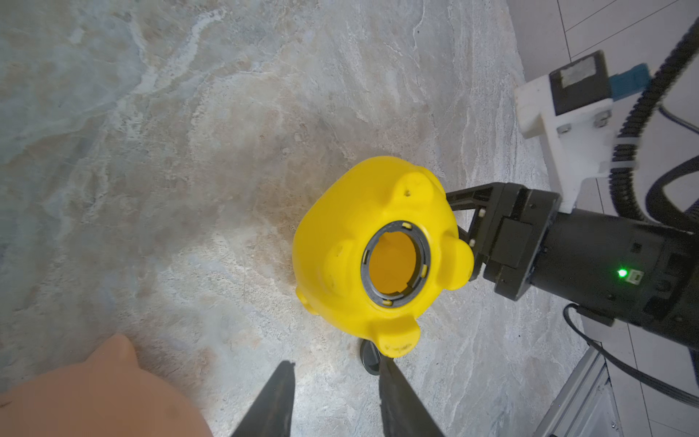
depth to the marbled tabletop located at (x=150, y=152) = 159 mm
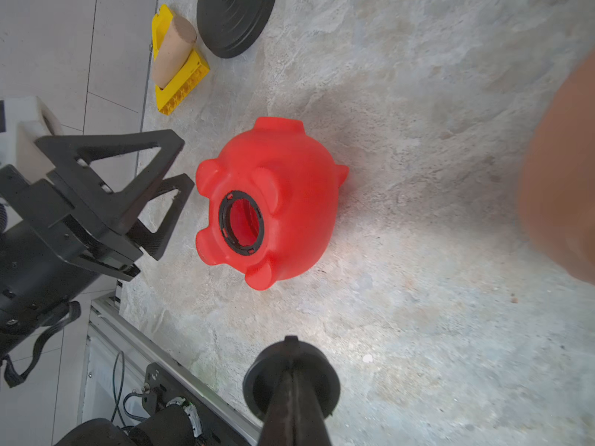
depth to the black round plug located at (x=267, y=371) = 85 mm
